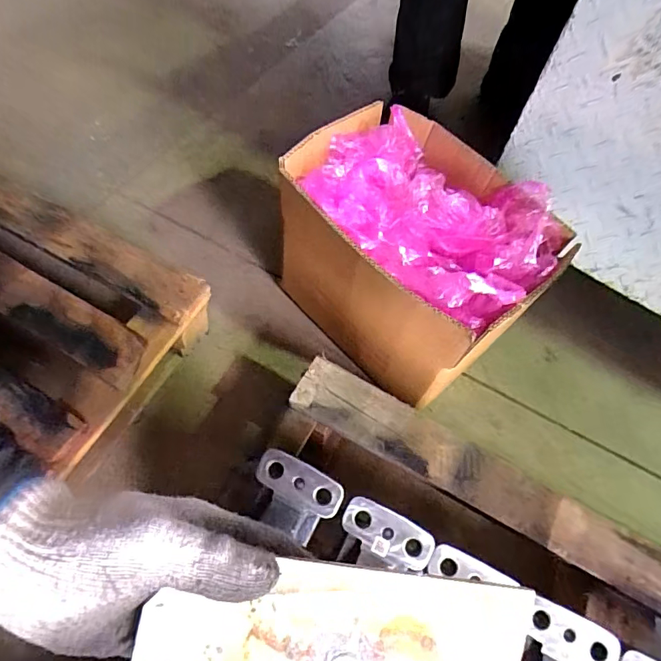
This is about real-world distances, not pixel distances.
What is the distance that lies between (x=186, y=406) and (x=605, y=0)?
0.750 meters

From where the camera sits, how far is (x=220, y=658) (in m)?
0.229

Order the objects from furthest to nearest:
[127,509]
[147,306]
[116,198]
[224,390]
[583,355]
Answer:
[116,198]
[583,355]
[224,390]
[147,306]
[127,509]

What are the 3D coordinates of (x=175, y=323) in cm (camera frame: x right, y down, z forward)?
(-21.5, -1.0, 64.1)

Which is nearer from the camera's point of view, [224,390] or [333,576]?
[333,576]

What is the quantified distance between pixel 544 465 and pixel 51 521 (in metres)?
0.664

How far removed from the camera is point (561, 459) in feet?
2.305

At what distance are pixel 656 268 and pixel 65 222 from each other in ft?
2.962

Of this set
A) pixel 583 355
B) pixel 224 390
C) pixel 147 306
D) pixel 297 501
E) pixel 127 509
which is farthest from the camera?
pixel 583 355

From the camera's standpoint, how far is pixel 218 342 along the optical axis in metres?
0.783

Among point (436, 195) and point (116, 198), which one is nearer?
point (436, 195)

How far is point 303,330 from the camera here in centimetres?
79.7

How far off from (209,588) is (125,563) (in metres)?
0.040

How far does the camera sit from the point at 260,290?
844mm

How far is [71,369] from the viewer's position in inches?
29.25

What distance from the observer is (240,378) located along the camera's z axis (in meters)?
0.750

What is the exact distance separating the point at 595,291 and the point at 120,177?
3.133 ft

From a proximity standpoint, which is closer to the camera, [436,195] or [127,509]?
[127,509]

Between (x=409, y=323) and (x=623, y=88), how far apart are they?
39.3 cm

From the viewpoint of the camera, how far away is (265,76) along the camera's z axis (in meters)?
1.252

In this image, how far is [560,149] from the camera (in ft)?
2.202

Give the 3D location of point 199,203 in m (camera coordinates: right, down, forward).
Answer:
(-0.278, -0.268, 0.982)

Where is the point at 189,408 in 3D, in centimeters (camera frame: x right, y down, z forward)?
(-21.8, 12.1, 71.7)
